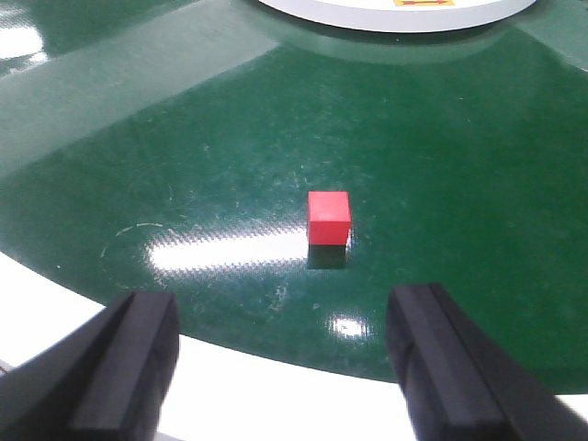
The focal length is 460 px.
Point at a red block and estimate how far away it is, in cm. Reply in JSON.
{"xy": [329, 211], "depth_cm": 38.5}
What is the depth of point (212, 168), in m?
0.469
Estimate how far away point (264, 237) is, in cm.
40.8
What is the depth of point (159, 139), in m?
0.504
